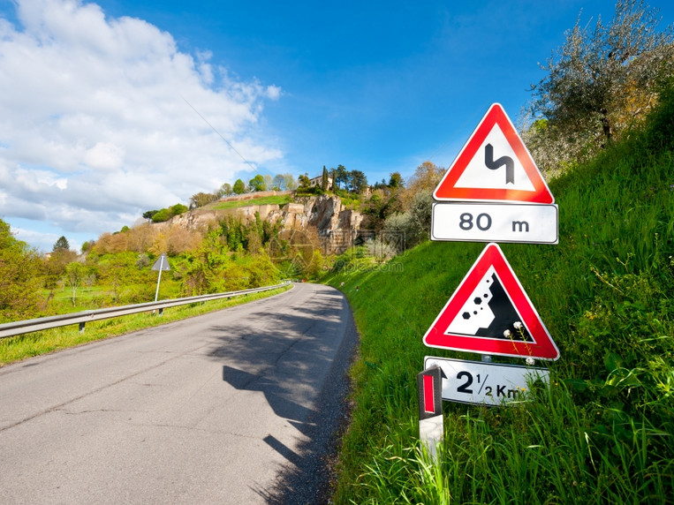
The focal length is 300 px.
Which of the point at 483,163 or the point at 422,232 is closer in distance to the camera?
the point at 483,163

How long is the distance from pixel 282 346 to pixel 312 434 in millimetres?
4158

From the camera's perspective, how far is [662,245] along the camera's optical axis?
2.45 m

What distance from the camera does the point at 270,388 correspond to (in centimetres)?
496

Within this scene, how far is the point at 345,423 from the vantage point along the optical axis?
13.0 ft

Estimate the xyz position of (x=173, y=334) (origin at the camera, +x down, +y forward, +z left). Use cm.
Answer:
(242, 887, 483)

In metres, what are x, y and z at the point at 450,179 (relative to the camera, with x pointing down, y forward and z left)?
(-0.55, 2.25, -0.86)

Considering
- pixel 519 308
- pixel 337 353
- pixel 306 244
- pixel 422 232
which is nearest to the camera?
pixel 519 308

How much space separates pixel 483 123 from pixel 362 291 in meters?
17.8

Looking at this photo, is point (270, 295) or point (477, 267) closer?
point (477, 267)

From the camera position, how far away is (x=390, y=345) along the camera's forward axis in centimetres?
554

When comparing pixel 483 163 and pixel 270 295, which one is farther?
pixel 270 295

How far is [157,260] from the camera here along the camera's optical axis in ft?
46.6

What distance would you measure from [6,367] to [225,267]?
61.8 ft

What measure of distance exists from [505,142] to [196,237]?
2309 inches

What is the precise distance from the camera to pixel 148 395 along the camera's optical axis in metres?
4.44

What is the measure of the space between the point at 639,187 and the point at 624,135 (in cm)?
239

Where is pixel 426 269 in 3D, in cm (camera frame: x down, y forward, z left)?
(63, 1083, -323)

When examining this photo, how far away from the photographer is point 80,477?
106 inches

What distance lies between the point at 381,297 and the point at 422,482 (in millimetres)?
11226

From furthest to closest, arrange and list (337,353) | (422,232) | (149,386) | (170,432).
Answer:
(422,232), (337,353), (149,386), (170,432)

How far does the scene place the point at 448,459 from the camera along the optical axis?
1.97 meters

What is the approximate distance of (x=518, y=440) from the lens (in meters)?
1.85
